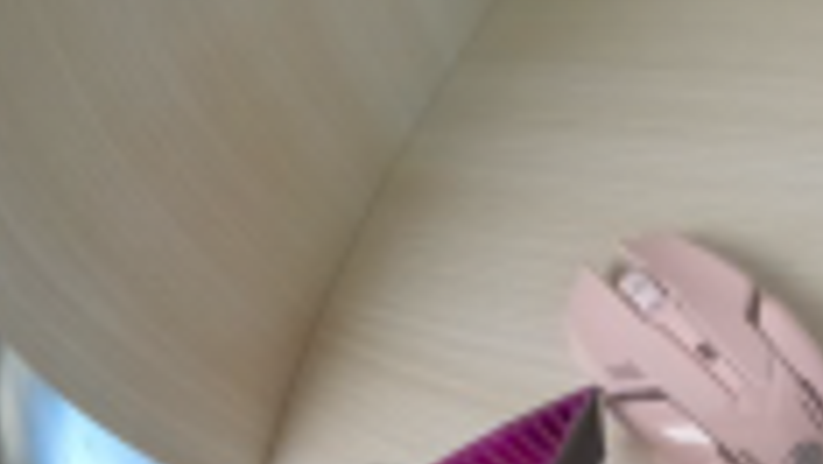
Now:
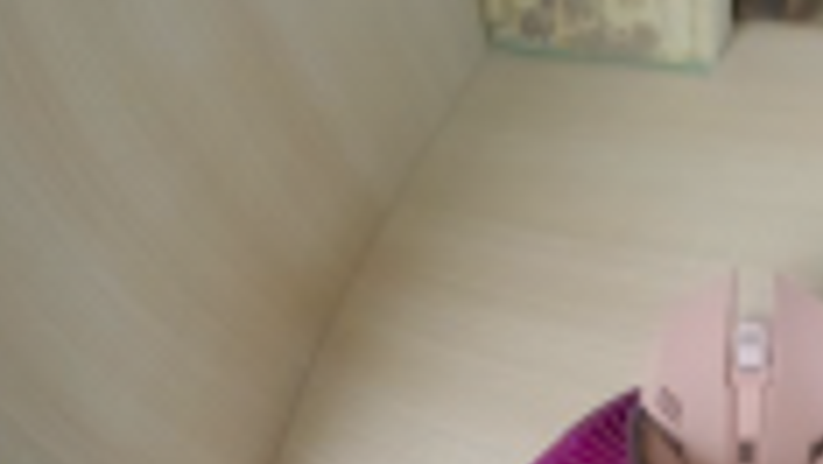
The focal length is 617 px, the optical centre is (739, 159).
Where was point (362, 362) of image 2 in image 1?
[425, 201]
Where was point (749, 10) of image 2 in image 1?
out of view
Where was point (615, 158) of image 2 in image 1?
[680, 9]
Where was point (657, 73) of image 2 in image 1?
out of view
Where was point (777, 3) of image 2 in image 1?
out of view
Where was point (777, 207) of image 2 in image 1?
out of view
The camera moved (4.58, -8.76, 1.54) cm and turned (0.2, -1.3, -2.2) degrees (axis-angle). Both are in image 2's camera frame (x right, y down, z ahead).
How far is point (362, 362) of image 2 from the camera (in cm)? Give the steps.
Same point in image 1: (425, 201)
Lens distortion: too large to triangulate
Depth by eye ~ 25.7 cm
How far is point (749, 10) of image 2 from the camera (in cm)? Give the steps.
Same point in image 1: out of view, so can't triangulate
Depth by eye ~ 39.9 cm
